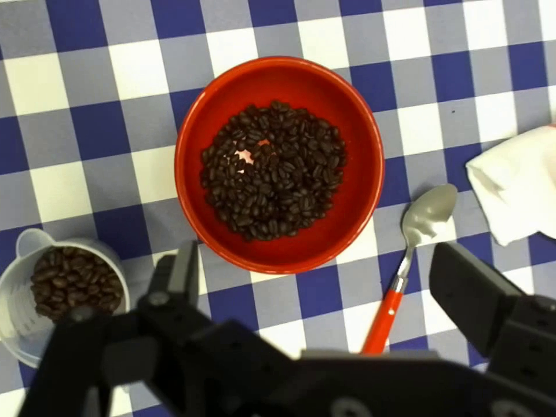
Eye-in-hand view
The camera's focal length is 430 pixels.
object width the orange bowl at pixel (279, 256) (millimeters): 163
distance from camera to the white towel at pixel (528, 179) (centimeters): 40.3
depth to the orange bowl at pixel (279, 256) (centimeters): 35.2
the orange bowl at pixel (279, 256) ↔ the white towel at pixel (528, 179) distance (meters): 0.256
